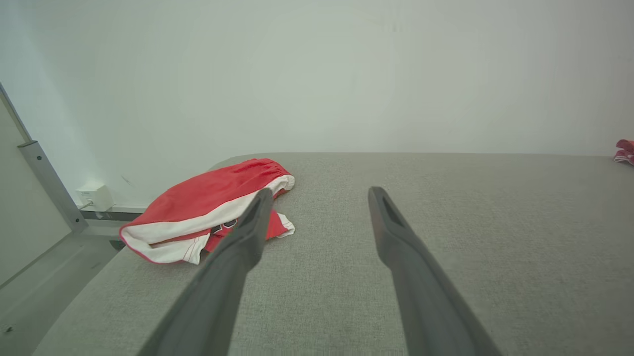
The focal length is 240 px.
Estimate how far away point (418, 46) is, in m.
0.55
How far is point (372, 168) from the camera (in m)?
0.42
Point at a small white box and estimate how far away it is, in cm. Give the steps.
Pixel: (93, 193)
Endpoints: (89, 183), (102, 211)
Size in pixels = √((102 − 89)² + (211 − 183)²) = 31 px
Actual size ≈ 10.5 cm
Distance = focal length × actual size / size in pixels = 240 × 10.5 / 31 = 81.3 cm
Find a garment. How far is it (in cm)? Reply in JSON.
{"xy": [185, 221], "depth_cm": 27.2}
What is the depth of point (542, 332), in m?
0.19
